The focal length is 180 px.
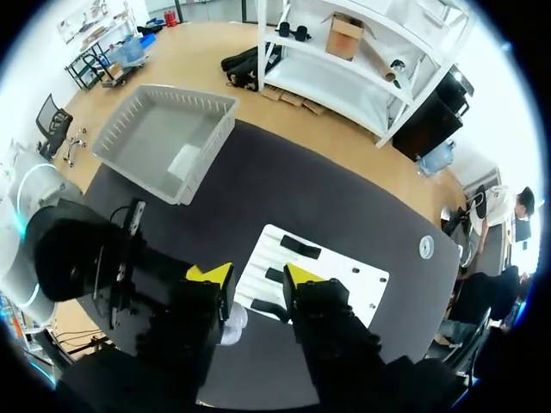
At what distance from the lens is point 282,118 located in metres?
1.325

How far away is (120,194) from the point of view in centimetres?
33.7

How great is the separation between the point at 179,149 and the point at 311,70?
1.589 m

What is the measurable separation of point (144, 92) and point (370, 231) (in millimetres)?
690

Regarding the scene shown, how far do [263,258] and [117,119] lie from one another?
1.689ft

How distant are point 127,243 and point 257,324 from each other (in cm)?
27.7

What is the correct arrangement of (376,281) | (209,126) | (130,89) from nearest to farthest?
(376,281) < (209,126) < (130,89)

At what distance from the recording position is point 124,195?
0.337 m

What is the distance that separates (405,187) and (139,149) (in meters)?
1.721

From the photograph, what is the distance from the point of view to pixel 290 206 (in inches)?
13.74

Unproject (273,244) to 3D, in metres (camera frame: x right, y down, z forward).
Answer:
(0.016, 0.079, 0.320)

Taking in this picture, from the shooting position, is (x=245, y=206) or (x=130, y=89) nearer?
(x=245, y=206)

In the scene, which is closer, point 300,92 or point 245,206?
point 245,206

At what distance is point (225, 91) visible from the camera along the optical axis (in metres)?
1.407

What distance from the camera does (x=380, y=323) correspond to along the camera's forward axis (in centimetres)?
27.9

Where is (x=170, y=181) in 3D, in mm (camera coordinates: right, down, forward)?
(-204, -41, 355)

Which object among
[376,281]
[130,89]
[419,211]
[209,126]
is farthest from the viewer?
[130,89]

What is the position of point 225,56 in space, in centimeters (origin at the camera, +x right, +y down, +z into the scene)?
(-45.7, -171.1, 161.6)

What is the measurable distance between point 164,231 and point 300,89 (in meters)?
1.425

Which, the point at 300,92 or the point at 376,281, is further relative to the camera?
the point at 300,92

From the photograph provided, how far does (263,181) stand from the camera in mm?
361

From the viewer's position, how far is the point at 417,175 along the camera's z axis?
124.0 centimetres

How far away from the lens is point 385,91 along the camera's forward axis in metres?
1.209
